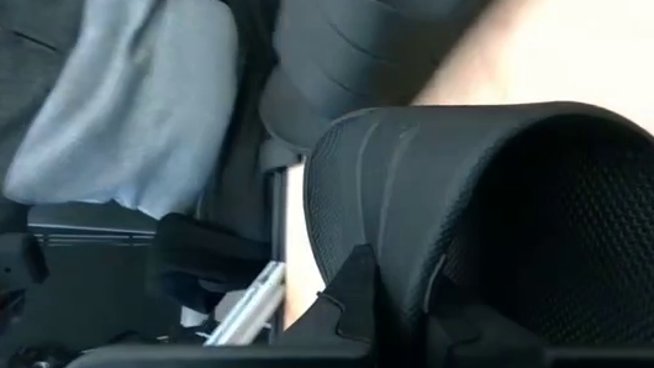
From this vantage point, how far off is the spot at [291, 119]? It's 29.4 centimetres away.
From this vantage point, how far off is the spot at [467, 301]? It's 6.9 centimetres away.
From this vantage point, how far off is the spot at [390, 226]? It's 9.2 centimetres away.
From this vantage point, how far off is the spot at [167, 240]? It's 78.3 centimetres away.
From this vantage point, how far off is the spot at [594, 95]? It's 17.0 centimetres away.
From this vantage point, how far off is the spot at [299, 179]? It's 32.6 centimetres away.
